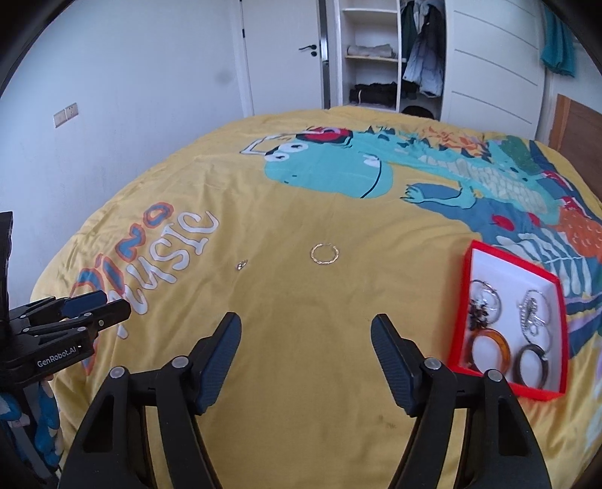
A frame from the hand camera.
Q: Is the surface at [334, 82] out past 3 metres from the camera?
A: No.
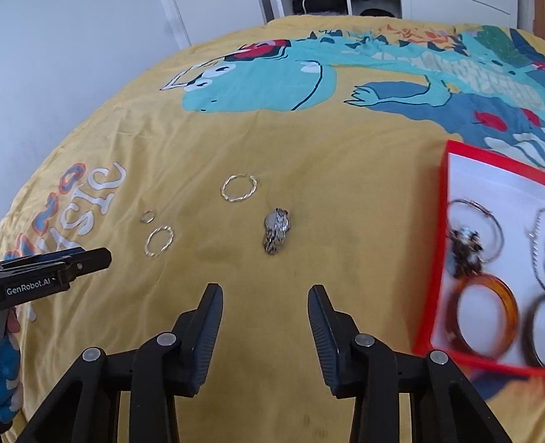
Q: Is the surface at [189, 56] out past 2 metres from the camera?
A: No.
